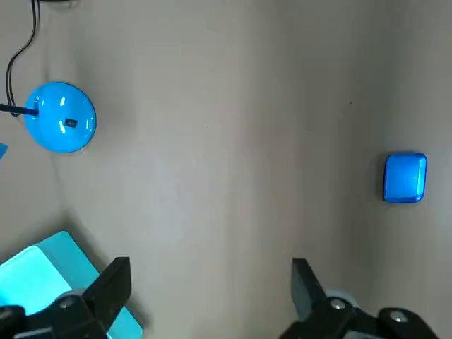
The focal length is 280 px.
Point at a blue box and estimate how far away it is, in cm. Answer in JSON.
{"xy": [405, 169], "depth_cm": 55.6}
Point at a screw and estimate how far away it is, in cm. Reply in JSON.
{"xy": [397, 316], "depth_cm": 8.9}
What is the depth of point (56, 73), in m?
0.55
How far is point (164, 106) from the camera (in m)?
0.56
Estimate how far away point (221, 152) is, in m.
0.58
